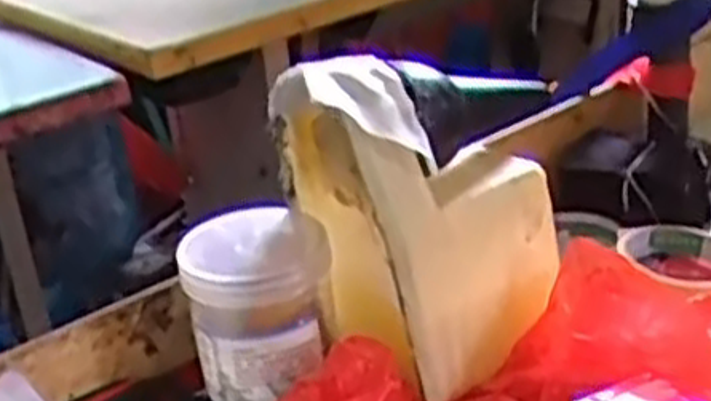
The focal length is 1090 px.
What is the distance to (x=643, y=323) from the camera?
0.61 m

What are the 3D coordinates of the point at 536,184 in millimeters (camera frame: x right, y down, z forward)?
(107, -9, 643)

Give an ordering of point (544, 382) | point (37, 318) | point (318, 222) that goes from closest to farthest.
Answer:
point (544, 382)
point (318, 222)
point (37, 318)

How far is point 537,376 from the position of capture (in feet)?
1.99

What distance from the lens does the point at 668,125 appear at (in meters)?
0.93

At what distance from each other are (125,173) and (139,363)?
1348 millimetres

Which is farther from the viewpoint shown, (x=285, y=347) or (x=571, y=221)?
(x=571, y=221)

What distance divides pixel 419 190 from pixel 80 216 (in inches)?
57.95

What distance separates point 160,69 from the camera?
1500 mm

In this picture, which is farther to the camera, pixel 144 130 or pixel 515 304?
pixel 144 130

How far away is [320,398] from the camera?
0.58 meters

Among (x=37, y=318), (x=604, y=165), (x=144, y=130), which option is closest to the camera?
(x=604, y=165)

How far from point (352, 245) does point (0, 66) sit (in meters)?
1.40

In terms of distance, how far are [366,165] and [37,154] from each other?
4.585 ft

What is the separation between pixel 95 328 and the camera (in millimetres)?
674

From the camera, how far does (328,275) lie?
683mm

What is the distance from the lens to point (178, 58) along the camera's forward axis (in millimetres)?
1517

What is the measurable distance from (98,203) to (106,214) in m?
0.03

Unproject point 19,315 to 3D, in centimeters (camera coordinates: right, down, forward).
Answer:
(-57.1, 19.6, 187.0)

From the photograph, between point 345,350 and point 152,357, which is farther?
point 152,357

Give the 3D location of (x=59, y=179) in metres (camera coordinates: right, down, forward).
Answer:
(-0.516, -0.036, 1.917)

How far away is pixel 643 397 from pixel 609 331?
41 mm

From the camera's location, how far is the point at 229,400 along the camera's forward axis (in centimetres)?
64.7
